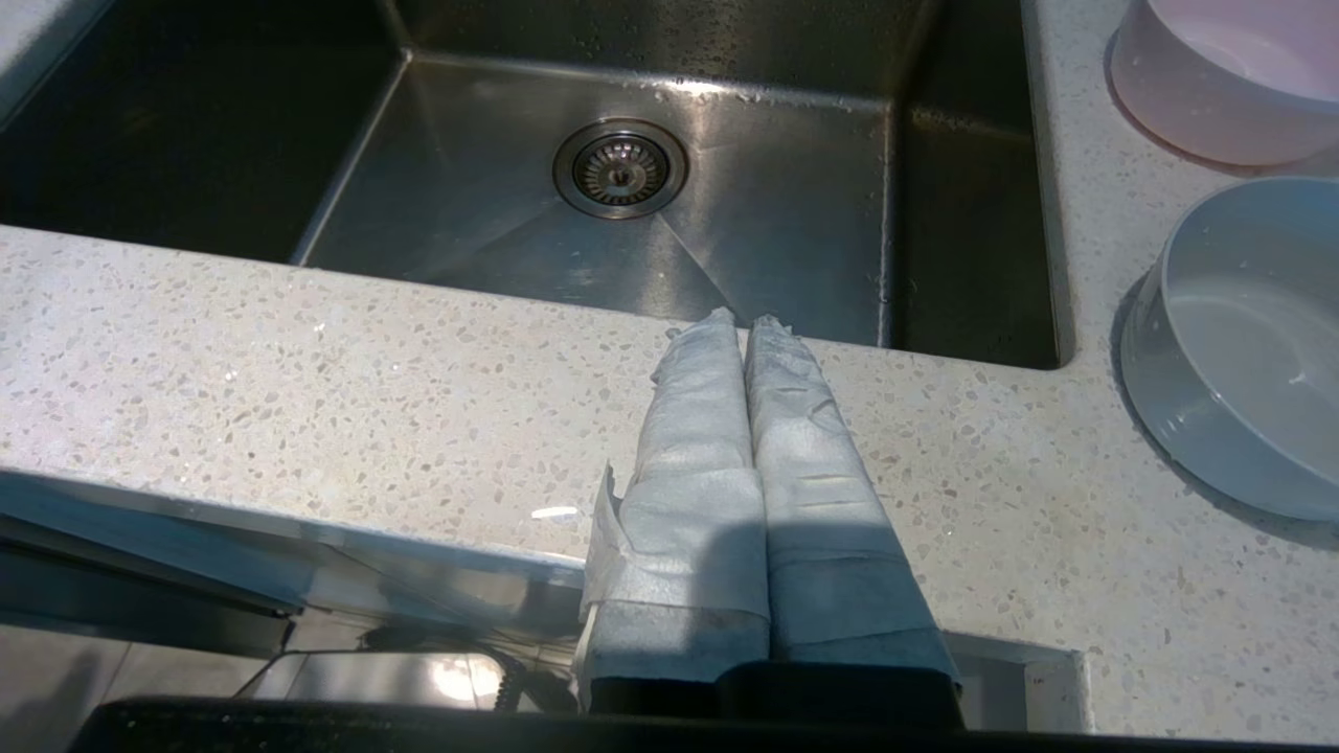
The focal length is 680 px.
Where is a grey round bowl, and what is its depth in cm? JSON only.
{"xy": [1229, 336], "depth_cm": 24.7}
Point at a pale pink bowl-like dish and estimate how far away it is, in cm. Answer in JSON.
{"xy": [1267, 43], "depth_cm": 31.6}
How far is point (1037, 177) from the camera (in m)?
0.299
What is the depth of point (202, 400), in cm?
23.9
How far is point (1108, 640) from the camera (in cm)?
19.8
